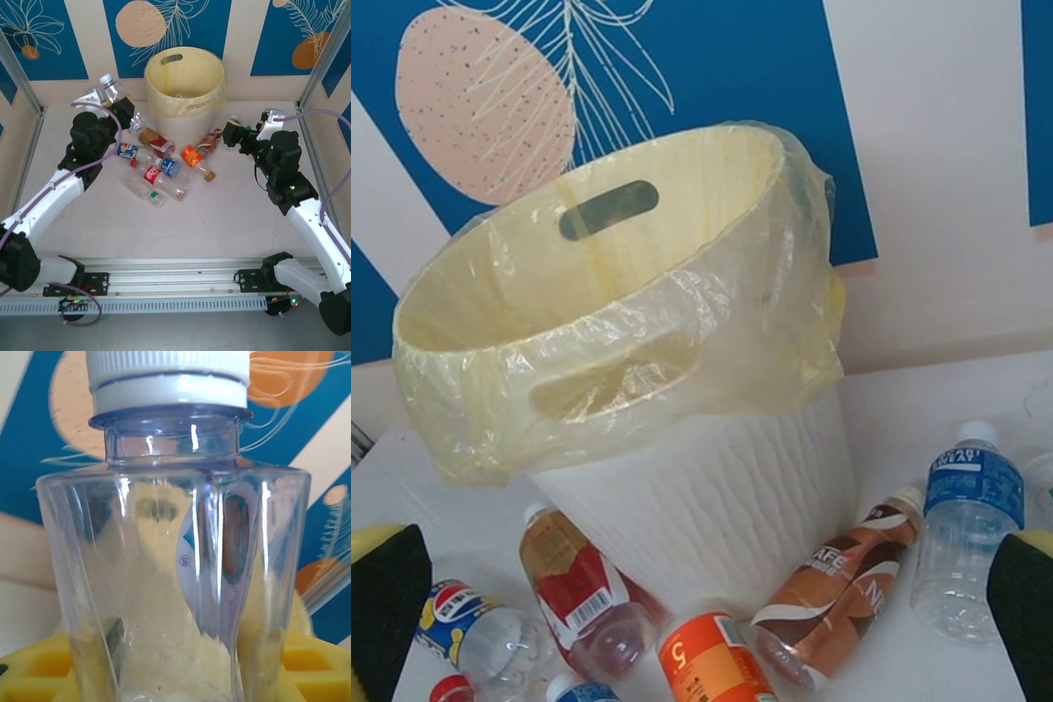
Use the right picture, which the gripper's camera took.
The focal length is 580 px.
how far forward along the approach axis is the thin yellowish plastic liner near (676, 336) relative to the finger tips
[millimeters] Digits only. 171
How far do I shift left or right to line up with the thin yellowish plastic liner near (676, 336) in millimeters? Digits only. Count right as positive. -14
